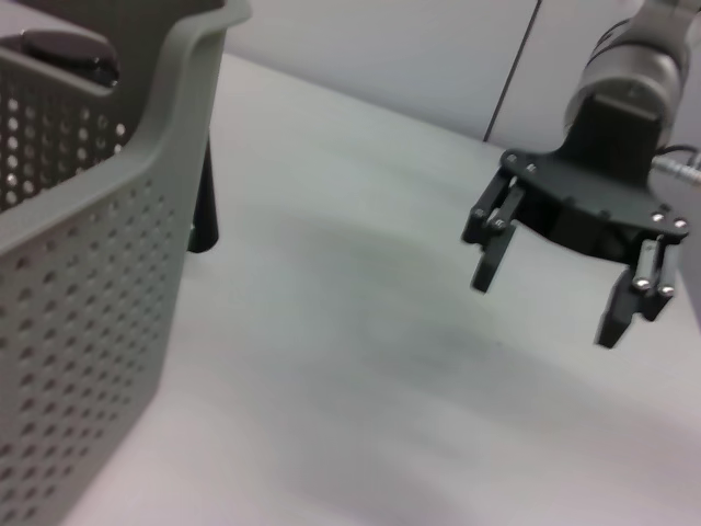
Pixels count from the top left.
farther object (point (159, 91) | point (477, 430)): Point (477, 430)
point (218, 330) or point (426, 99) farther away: Point (426, 99)
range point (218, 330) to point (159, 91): 8.1 in
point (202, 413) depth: 13.0 in
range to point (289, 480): 12.2 in
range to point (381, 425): 14.0 in
